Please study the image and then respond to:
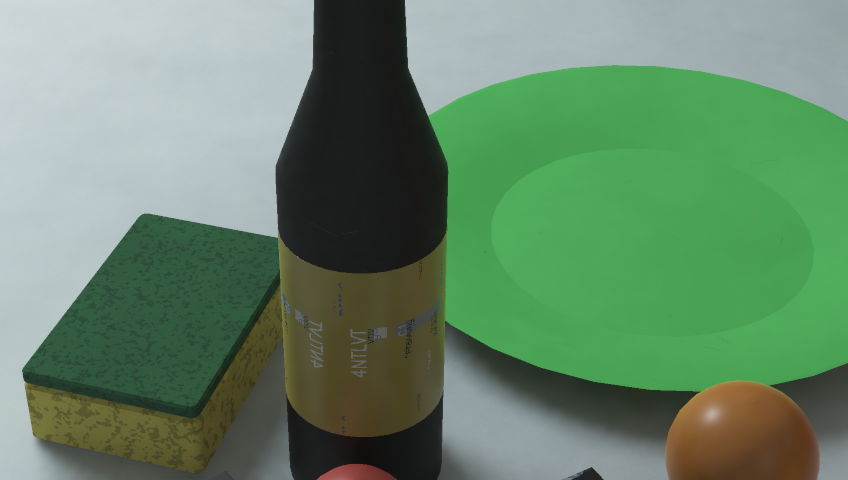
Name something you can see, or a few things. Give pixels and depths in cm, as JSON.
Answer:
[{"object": "sponge", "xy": [160, 344], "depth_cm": 66.0}]

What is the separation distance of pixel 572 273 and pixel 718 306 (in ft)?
0.22

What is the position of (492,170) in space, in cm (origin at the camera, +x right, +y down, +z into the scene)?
(3.3, -3.4, 81.4)

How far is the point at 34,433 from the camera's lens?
664 mm

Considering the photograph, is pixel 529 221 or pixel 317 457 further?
pixel 529 221

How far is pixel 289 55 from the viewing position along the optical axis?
91.9cm

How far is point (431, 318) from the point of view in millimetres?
595

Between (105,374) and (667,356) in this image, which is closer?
(105,374)

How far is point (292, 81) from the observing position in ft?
2.94

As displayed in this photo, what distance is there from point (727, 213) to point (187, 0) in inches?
14.03

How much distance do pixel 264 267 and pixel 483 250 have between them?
0.11 metres

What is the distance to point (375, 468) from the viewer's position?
0.60m

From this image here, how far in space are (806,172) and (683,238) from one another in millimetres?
82

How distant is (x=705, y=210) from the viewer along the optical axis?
31.29 inches

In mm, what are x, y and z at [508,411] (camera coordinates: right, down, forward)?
(35, 70, 683)

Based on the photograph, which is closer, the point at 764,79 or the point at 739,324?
the point at 739,324

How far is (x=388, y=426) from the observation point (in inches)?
24.02

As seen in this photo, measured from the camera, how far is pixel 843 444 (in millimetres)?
669
